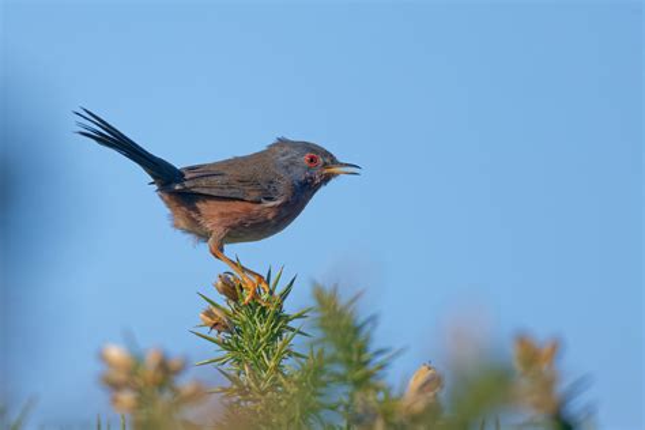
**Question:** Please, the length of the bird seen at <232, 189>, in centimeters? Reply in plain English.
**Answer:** I'd guess 11.9 centimeters.

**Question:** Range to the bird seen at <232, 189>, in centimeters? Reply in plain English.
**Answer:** The depth is 47.7 centimeters.

